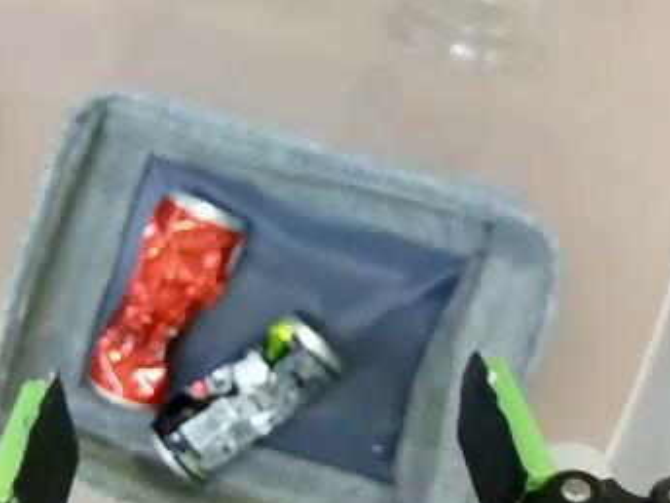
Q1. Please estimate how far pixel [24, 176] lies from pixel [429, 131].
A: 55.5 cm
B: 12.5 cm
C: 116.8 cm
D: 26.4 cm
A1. D

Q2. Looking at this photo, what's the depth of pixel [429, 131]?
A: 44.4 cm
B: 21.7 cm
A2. A

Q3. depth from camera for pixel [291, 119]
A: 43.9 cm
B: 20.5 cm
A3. A

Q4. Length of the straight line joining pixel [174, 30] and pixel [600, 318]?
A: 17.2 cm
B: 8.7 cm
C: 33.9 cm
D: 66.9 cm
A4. C

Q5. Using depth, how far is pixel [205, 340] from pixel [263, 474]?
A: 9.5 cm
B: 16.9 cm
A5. A

